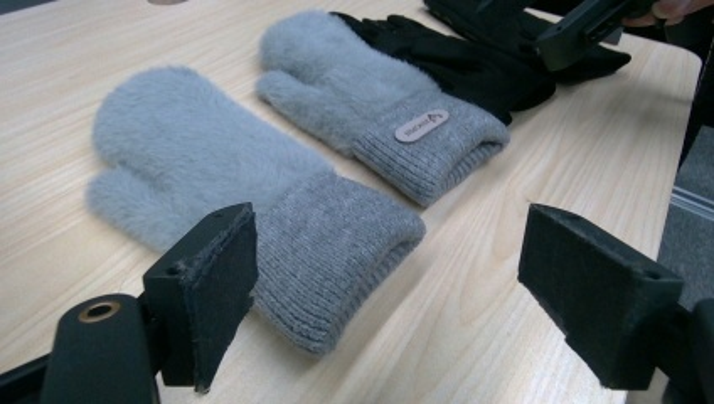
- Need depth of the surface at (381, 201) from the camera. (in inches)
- about 7.0 inches
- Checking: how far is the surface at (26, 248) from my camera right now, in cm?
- about 18.7 centimetres
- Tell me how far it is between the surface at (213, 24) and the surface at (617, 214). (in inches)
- about 15.4 inches
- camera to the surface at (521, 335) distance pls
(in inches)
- about 6.4 inches
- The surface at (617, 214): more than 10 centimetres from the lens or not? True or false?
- true
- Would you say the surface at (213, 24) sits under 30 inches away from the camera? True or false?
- true
